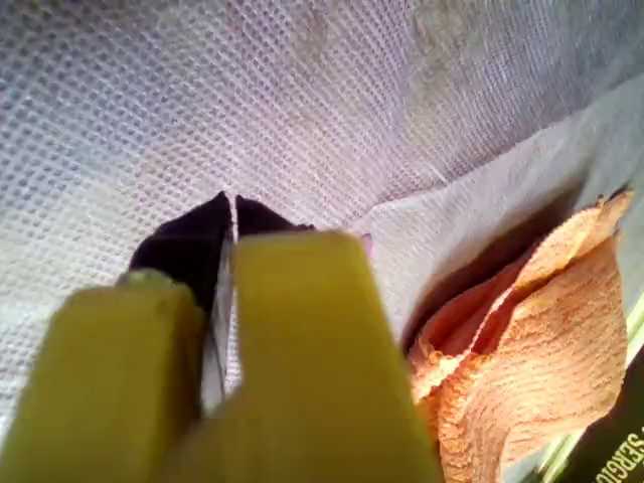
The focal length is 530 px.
- Is distance camera to the spot at pixel (75, 21) smaller than 4.3 cm? (Y/N)
= N.
- depth of the spot at pixel (151, 50)
Answer in centimetres.
= 7.2
- Camera-to-spot at pixel (578, 296) range? Answer in centimetres.
= 24.0
